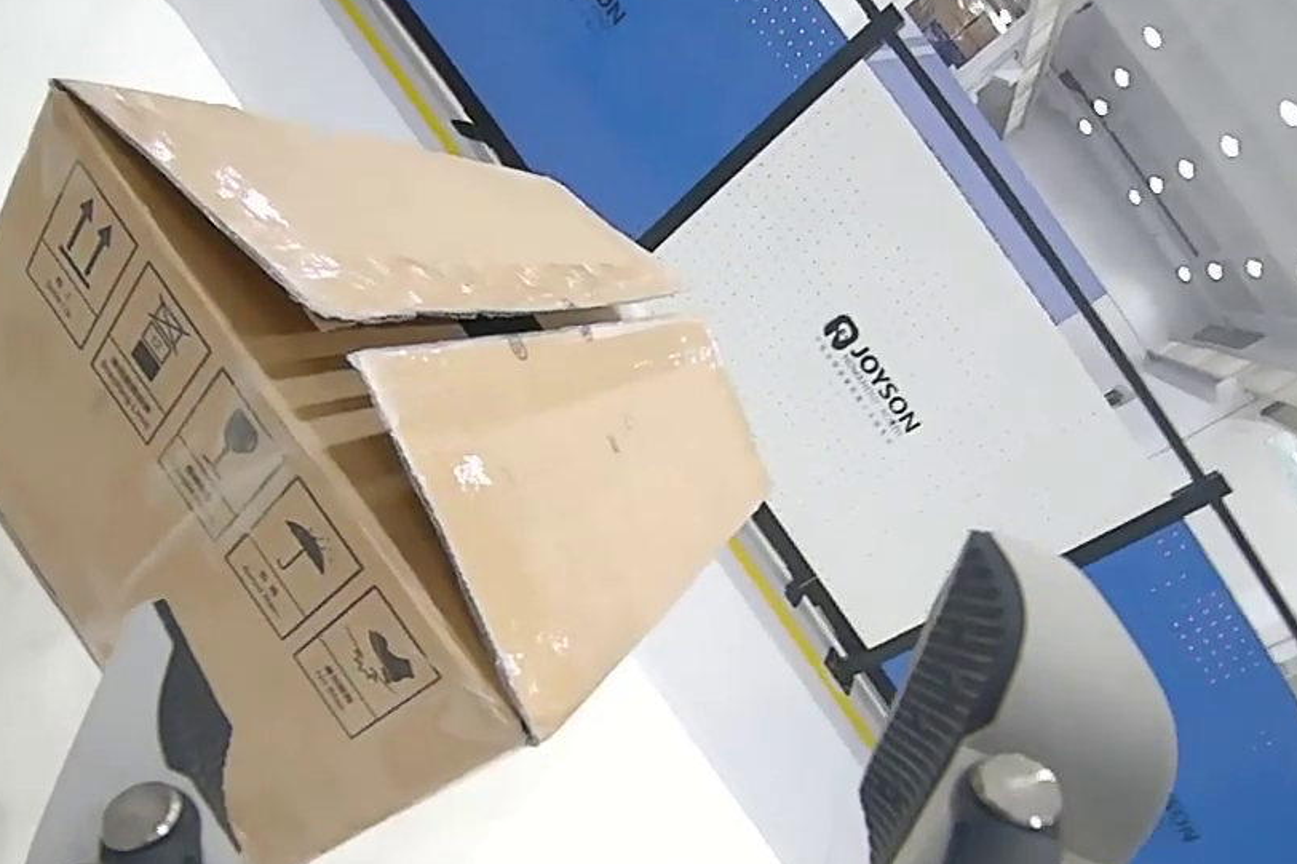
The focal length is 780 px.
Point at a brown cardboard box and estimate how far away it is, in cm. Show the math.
Position in the image: (214, 387)
Endpoints: (107, 88), (568, 716)
Apparent span = √((568 − 107)² + (716 − 88)²) = 779 px
Physical span ≈ 23.5 cm
Depth = focal length × physical span ÷ apparent span = 780 × 23.5 ÷ 779 = 23.5 cm
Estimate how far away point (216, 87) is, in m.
0.563
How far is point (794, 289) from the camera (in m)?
2.307
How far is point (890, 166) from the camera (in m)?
2.095
